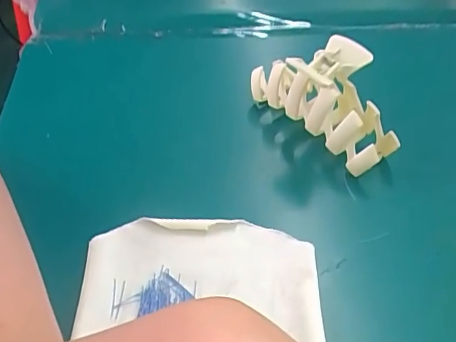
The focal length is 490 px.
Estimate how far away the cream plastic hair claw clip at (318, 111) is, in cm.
31.7
